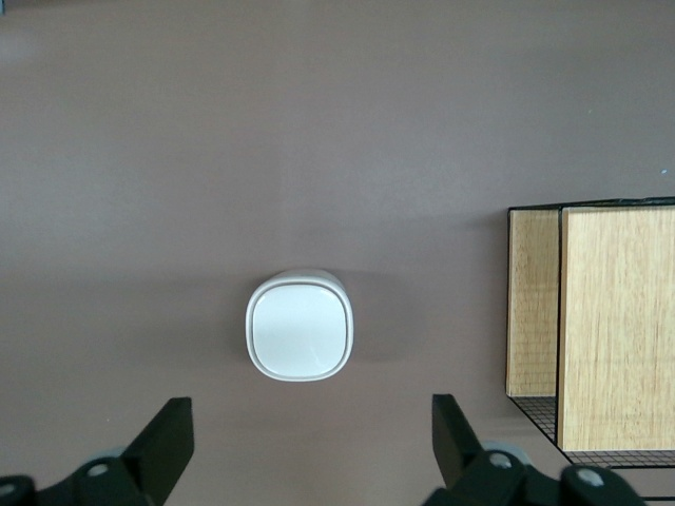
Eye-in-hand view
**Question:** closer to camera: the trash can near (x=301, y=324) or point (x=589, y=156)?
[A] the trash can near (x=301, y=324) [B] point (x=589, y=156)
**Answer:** [A]

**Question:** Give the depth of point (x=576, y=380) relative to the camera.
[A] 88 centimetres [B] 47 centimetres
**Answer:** [B]

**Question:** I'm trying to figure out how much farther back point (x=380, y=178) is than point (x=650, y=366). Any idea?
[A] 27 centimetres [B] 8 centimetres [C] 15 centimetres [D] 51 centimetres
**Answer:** [C]

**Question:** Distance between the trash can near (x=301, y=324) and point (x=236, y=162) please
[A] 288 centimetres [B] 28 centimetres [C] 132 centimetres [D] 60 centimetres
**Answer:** [B]

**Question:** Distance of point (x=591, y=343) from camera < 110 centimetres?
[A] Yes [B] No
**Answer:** [A]

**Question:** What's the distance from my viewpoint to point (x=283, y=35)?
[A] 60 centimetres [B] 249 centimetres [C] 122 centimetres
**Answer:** [A]

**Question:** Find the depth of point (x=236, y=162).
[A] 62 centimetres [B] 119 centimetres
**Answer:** [A]

